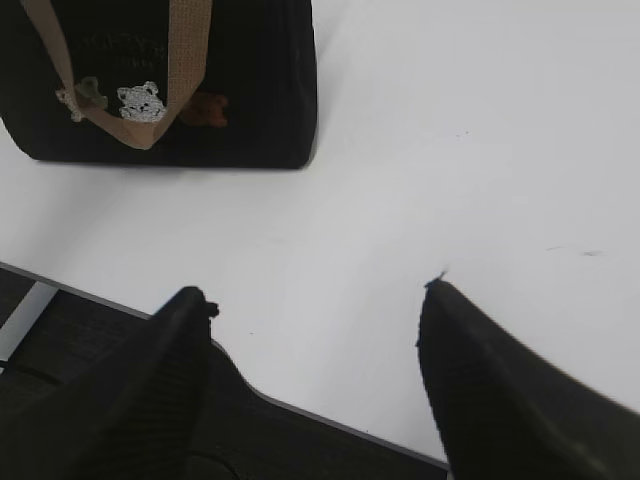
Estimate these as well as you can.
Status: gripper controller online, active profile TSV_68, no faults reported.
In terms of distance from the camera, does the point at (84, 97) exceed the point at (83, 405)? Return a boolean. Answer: True
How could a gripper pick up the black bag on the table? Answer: Grip the tan strap hanging down its front and lift slowly.
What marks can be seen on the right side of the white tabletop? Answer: Small dark smudges or scuffs
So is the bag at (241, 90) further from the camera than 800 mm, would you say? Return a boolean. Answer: False
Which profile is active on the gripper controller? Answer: TSV_68
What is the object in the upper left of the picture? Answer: It is a black bag with a tan strap and bear designs on it.
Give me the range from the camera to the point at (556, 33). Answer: 538 mm.
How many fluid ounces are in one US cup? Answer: 8 fluid ounces
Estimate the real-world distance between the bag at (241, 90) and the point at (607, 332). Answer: 315 mm.
